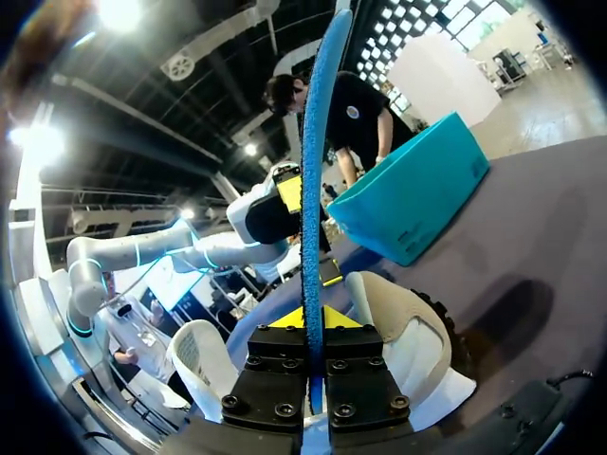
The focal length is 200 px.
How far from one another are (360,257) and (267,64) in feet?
19.830

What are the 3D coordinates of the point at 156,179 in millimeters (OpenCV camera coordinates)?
(-4594, -1538, 4224)

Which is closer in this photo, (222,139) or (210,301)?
(210,301)

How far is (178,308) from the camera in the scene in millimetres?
2044

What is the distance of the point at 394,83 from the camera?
438.6 centimetres

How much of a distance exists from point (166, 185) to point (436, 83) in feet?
26.899

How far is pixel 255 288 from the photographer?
496.3 cm

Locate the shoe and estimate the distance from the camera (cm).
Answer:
(403,327), 8.5 cm

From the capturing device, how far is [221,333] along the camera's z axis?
8.591ft

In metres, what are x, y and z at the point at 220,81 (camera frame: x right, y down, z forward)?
(-2.393, -3.780, 3.448)

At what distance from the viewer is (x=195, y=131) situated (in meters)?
4.305

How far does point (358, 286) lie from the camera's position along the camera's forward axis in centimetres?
10.7

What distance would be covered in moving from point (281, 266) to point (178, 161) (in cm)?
505.1

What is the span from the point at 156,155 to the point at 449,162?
232.20 inches

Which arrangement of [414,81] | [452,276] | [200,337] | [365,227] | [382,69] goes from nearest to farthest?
[200,337] → [452,276] → [365,227] → [414,81] → [382,69]

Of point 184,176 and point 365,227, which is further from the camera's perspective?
point 184,176

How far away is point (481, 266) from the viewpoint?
0.533 ft

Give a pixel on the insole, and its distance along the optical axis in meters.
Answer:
(312,171), 0.070 meters

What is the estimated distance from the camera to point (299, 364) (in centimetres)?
6.6
